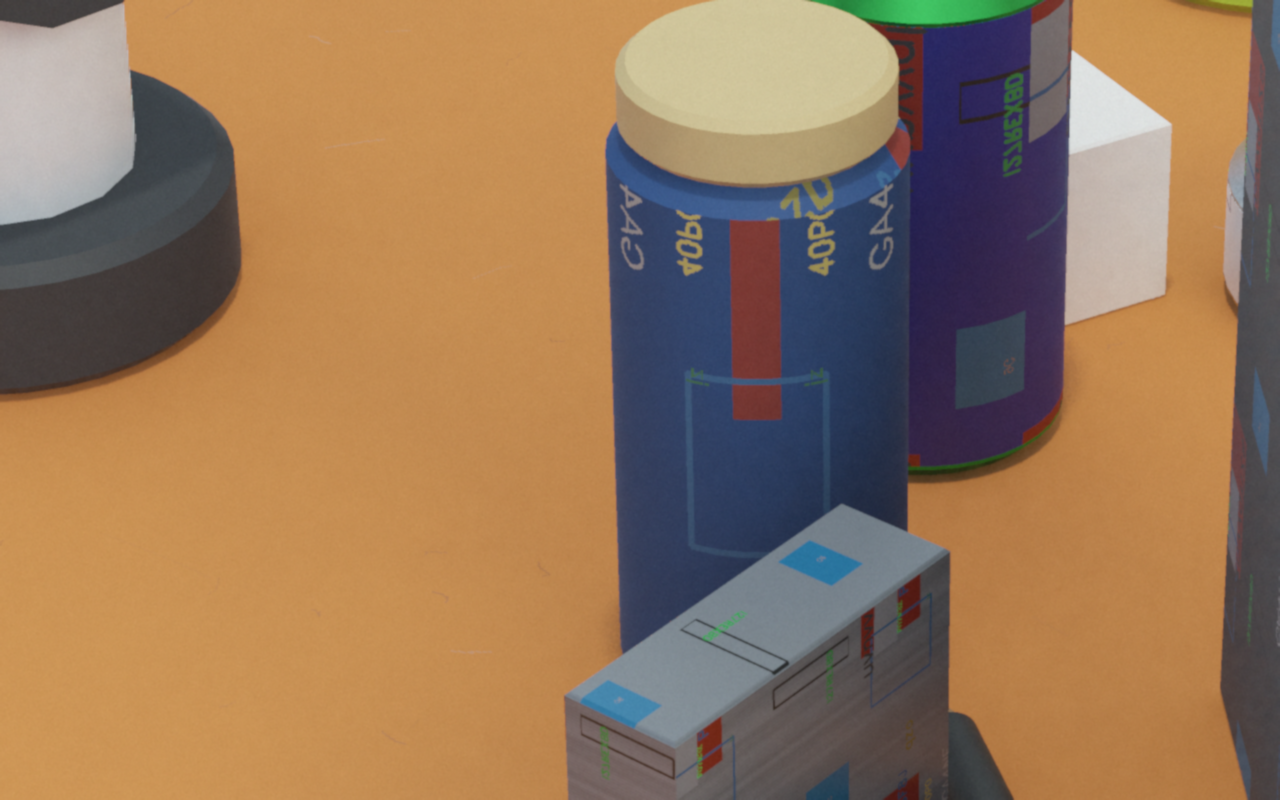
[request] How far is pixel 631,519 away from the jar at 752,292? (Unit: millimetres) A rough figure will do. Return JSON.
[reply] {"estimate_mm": 71}
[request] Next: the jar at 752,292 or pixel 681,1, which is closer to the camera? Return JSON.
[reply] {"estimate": "jar at 752,292"}
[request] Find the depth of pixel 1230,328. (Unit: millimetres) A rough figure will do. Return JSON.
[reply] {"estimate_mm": 1170}
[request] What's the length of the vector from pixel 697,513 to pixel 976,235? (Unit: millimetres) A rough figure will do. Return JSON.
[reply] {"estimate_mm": 117}
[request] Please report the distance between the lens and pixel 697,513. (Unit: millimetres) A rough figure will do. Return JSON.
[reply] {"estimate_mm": 1003}
